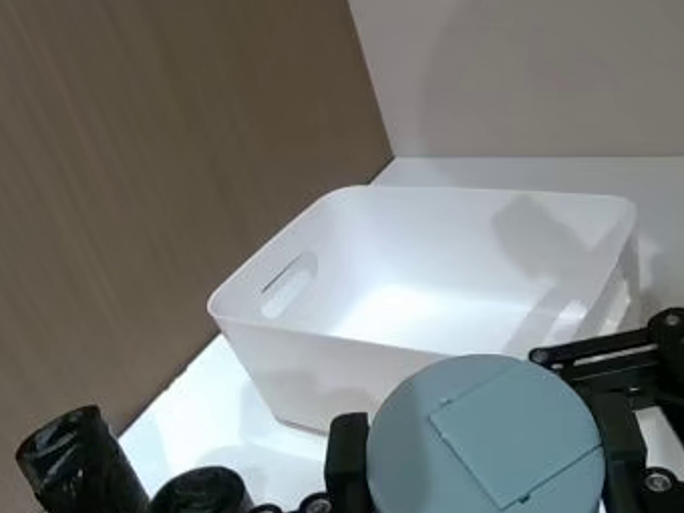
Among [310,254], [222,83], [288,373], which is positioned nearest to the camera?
[288,373]

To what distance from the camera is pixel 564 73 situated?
82.8 centimetres

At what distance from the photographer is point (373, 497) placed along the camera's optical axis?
0.170m

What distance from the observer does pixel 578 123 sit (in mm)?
857

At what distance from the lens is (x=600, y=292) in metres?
0.526

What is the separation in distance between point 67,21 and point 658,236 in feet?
1.807

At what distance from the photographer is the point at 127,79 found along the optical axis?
69.7cm

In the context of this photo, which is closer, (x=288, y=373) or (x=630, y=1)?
(x=288, y=373)

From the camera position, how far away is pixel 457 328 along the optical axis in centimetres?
70.4

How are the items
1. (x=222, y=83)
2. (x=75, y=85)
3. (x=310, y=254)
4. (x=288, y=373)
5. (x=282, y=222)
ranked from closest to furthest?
(x=288, y=373), (x=75, y=85), (x=310, y=254), (x=222, y=83), (x=282, y=222)

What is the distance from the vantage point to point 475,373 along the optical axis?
181 millimetres

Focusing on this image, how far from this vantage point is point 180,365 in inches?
30.69

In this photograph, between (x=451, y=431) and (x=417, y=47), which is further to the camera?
(x=417, y=47)

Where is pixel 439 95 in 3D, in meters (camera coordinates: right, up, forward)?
(0.117, 0.193, 0.933)

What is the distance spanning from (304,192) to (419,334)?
25.9cm

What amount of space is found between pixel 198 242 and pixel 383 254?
17.8 centimetres

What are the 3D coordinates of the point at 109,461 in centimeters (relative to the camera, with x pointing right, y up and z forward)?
(-12.5, -11.1, 46.8)

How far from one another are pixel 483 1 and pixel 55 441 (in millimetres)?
604

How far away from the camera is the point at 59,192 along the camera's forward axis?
0.658 metres

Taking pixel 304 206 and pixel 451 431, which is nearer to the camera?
pixel 451 431

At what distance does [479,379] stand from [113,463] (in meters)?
0.338

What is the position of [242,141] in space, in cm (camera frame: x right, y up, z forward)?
(-9.9, 11.7, 81.4)

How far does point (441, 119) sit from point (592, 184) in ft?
0.699
